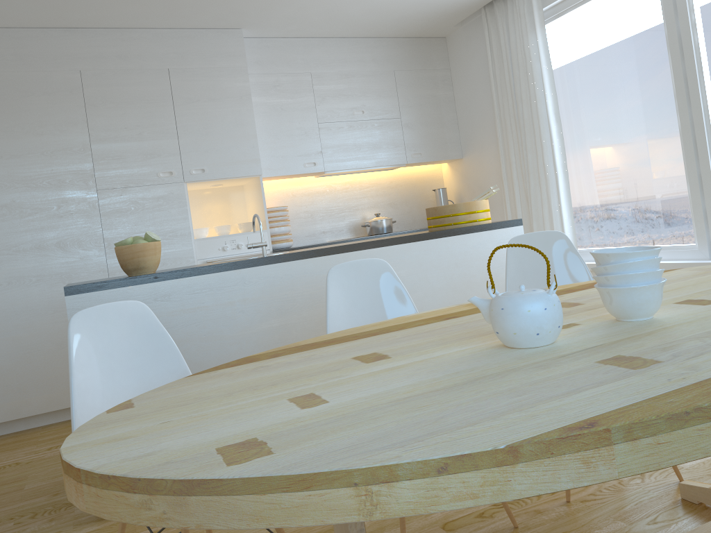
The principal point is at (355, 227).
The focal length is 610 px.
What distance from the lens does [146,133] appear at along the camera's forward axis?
4465 mm

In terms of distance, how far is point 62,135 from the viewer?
4244 mm

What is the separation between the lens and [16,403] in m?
4.03

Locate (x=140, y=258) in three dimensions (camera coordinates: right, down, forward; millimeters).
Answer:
(-967, 139, 2765)

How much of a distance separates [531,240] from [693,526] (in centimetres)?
117

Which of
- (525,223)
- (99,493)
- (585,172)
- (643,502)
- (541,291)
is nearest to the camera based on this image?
(99,493)

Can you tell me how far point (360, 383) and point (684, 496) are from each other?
1467mm

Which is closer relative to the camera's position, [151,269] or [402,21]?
[151,269]

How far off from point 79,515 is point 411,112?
4128mm

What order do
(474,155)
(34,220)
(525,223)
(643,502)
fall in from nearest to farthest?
(643,502) < (34,220) < (525,223) < (474,155)

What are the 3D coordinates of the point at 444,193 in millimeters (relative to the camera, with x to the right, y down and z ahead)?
(841, -321, 5837)

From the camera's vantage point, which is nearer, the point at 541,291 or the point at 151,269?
the point at 541,291

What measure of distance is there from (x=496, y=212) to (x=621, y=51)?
176 centimetres

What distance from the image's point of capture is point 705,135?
11.8 ft

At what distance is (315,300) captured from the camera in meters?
3.00

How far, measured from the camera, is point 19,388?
13.3ft

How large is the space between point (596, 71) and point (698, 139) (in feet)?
3.12

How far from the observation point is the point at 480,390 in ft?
3.26

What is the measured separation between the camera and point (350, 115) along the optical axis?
5.35 metres

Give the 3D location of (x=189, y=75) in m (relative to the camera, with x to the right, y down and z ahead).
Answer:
(-1.25, -1.15, 4.62)

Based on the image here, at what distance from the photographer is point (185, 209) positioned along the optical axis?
14.9ft

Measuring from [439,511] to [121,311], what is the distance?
1.39 meters

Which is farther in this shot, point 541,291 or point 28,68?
point 28,68
